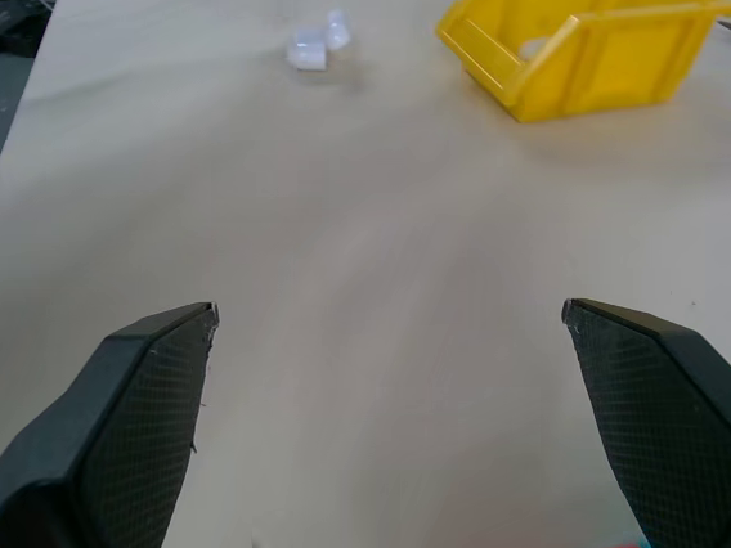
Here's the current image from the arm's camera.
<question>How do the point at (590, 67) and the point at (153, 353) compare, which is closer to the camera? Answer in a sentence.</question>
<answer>The closer one is the point at (153, 353).</answer>
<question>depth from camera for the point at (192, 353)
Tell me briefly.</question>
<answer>3.5 inches.</answer>
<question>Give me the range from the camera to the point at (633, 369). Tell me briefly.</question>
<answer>Maybe 3.1 inches.</answer>
